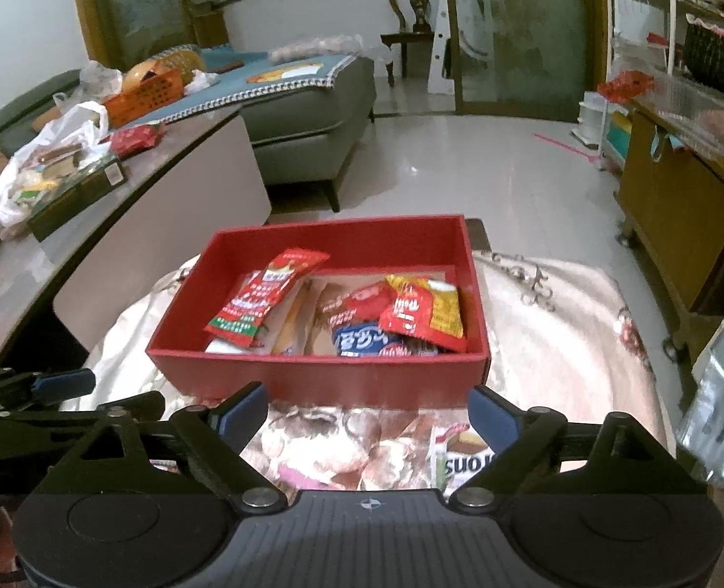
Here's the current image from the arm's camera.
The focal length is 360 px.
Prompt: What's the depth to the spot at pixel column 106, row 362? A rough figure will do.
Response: It's 37 cm away.

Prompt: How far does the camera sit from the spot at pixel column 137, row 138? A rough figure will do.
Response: It's 59 cm away.

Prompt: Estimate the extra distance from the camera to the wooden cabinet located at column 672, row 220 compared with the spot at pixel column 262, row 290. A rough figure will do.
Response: by 16 cm

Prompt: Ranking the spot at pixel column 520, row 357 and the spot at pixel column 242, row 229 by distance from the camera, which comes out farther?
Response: The spot at pixel column 242, row 229 lies farther out.

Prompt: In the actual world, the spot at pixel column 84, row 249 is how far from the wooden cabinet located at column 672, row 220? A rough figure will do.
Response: My estimate is 96 cm.

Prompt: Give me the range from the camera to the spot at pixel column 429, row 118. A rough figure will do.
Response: I'd say 162 cm.

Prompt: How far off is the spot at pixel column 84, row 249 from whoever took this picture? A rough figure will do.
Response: 37 cm or so.

